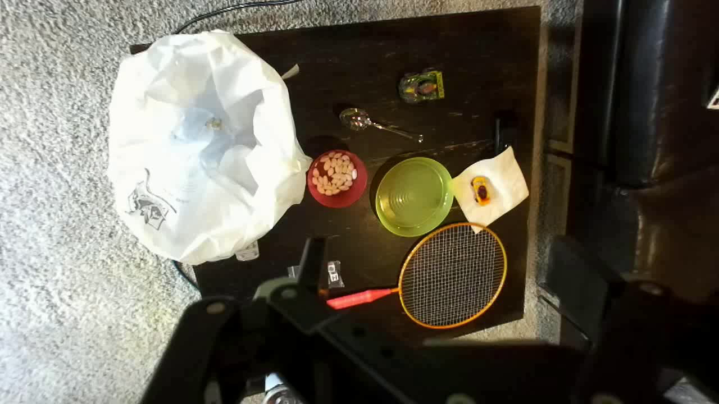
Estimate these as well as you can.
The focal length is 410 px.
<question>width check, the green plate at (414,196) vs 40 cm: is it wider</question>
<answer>No</answer>
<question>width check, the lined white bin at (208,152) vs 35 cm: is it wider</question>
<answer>No</answer>
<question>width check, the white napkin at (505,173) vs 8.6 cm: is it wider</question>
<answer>Yes</answer>
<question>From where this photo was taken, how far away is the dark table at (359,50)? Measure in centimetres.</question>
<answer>About 79.0 cm</answer>
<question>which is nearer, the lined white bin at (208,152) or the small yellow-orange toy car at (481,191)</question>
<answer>The lined white bin</answer>
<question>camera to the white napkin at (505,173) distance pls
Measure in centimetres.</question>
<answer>About 95.5 cm</answer>
